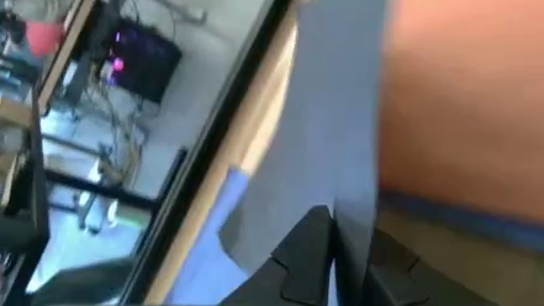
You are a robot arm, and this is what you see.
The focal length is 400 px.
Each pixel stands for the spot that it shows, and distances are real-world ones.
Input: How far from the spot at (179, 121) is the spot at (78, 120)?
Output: ~102.6 cm.
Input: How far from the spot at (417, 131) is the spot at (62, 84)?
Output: ~325.3 cm.
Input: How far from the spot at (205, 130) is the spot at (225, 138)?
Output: ~2.4 cm.
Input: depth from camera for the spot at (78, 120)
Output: ~320.0 cm.
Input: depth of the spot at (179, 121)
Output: ~271.1 cm.
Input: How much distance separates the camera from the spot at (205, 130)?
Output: ~43.7 cm.
